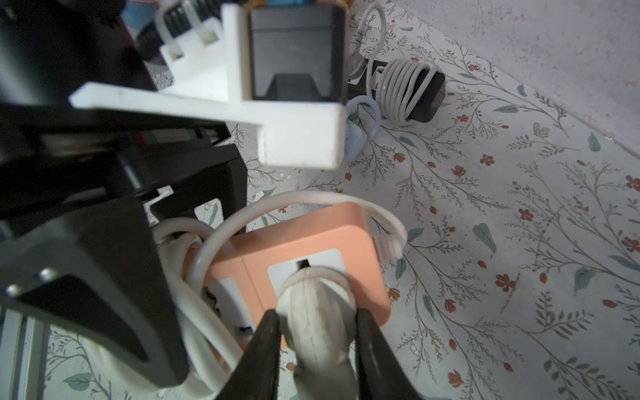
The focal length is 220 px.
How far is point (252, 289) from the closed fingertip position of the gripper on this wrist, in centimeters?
3.2

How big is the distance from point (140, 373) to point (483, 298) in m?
0.272

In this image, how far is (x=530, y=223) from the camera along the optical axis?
0.812 feet

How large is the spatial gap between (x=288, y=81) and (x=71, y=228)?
0.232 feet

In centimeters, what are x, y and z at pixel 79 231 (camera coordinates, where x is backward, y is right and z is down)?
(-6.2, -6.7, 0.9)

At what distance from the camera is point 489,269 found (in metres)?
0.233

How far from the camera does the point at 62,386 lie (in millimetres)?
237

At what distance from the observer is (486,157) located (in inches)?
11.46

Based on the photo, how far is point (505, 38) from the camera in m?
0.361

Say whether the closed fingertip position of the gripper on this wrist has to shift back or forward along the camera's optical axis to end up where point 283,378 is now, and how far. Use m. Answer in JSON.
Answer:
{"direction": "forward", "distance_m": 0.119}

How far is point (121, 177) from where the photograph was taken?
0.257 ft

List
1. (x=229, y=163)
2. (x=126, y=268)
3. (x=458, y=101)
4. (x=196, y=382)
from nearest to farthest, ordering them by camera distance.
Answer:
(x=126, y=268) → (x=196, y=382) → (x=229, y=163) → (x=458, y=101)

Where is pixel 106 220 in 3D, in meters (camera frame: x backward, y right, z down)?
(-0.068, -0.065, 0.007)

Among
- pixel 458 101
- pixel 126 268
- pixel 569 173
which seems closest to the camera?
pixel 126 268

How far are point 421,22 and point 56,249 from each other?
1.888 feet

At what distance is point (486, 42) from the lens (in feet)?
1.270

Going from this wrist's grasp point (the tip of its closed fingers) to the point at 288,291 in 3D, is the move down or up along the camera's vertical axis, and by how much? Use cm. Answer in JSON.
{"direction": "up", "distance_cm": 1.7}

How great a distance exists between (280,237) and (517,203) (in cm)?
29.8

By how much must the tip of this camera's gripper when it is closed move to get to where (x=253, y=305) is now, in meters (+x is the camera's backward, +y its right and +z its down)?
(-0.005, -0.029, -0.005)

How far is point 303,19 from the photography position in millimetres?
56

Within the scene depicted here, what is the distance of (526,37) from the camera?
1.109 feet

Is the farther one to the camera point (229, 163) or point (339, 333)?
point (229, 163)

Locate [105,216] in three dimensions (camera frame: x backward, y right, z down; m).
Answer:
(-0.069, -0.065, 0.006)

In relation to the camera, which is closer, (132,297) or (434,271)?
(132,297)

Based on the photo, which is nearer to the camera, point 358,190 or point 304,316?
point 304,316

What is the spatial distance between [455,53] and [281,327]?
48.2cm

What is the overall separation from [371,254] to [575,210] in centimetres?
31.0
